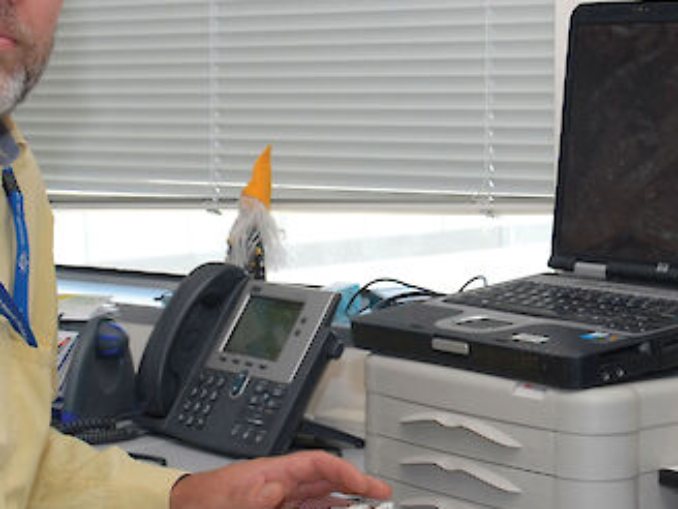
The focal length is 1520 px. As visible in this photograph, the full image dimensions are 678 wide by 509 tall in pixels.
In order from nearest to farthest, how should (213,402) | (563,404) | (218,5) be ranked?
(563,404), (213,402), (218,5)

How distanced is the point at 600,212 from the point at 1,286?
68cm

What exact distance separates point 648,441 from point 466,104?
0.83 metres

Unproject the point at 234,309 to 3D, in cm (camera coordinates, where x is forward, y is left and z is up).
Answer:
(196, 14, -7)

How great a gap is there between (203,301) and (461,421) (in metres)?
0.61

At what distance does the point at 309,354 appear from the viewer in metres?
1.83

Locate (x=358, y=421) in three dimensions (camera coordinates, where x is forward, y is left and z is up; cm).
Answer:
(198, -3, -22)

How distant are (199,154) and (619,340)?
1.16m

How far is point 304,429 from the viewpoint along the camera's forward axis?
1.88 m

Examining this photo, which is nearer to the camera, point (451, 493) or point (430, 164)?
point (451, 493)

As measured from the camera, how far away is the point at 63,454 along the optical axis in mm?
1557

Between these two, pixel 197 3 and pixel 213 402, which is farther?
pixel 197 3

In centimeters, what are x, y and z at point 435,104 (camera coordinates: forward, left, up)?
(215, -14, 21)

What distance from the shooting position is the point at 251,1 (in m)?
2.34

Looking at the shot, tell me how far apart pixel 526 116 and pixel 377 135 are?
0.81ft

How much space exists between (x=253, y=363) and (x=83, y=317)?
1.30 ft

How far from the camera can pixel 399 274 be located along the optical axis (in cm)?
223

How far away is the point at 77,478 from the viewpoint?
1530 mm

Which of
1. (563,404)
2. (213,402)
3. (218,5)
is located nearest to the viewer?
(563,404)

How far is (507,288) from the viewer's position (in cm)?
166

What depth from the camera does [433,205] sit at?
217cm

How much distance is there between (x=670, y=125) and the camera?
164 centimetres

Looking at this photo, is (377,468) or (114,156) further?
(114,156)
